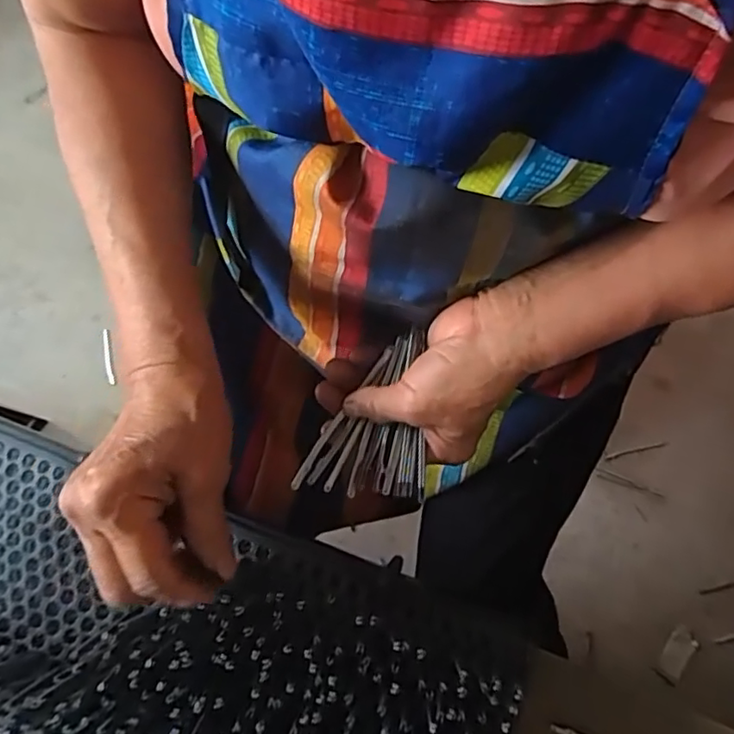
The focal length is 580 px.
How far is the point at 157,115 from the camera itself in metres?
0.342

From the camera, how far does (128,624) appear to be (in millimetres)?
340

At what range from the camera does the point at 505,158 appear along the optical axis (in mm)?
223

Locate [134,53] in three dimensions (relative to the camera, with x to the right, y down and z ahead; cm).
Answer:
(-13.4, -18.3, 32.7)

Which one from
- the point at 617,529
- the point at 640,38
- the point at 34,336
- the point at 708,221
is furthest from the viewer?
the point at 34,336

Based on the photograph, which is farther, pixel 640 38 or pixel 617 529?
pixel 617 529

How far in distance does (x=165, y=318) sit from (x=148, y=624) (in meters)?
0.163

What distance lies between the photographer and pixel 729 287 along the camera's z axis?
0.287 m

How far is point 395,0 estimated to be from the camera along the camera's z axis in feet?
0.528

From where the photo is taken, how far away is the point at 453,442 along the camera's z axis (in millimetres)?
340

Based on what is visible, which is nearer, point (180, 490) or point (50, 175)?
point (180, 490)

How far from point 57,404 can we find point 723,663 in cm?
111.4

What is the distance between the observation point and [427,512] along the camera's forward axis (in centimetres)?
57.0

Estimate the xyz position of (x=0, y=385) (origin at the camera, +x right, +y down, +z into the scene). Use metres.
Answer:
(-0.634, 0.020, 1.078)

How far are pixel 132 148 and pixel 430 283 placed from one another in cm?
18.4

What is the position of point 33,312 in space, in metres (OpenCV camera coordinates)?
(-0.609, -0.111, 1.115)

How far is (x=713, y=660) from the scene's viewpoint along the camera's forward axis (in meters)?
0.848

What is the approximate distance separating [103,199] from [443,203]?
192mm

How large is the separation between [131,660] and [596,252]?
32.8cm

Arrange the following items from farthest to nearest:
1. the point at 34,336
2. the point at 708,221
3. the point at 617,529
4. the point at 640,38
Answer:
the point at 34,336
the point at 617,529
the point at 708,221
the point at 640,38

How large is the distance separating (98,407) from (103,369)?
6.8cm

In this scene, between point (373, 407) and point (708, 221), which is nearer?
point (708, 221)

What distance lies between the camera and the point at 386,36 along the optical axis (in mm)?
172
